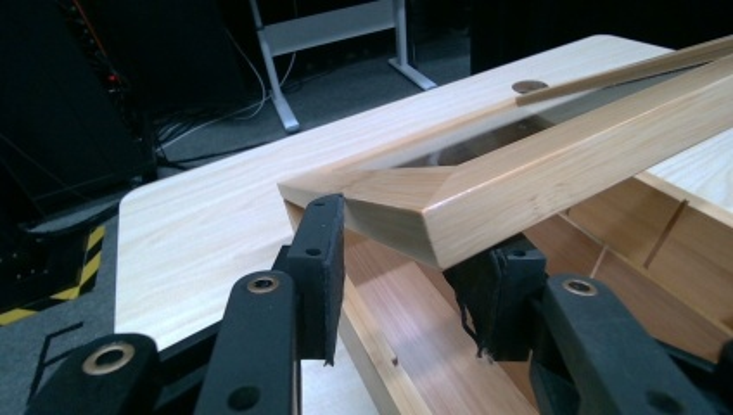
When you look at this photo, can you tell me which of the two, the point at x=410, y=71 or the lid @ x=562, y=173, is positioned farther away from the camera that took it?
Seen from the camera, of the point at x=410, y=71 and the lid @ x=562, y=173 the further one is the point at x=410, y=71.
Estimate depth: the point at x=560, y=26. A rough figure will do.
From the lens, the point at x=560, y=26 is about 5 feet away.
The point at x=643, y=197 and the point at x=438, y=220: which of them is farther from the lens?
Checking the point at x=643, y=197 against the point at x=438, y=220, the farther from the camera turns out to be the point at x=643, y=197.
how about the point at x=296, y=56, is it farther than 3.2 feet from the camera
yes
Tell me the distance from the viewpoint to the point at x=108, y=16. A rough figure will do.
The z-distance from the camera to the point at x=108, y=16 is 6 feet.
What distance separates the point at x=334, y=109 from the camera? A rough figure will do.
From the viewpoint of this photo, the point at x=334, y=109 is 6 feet away.
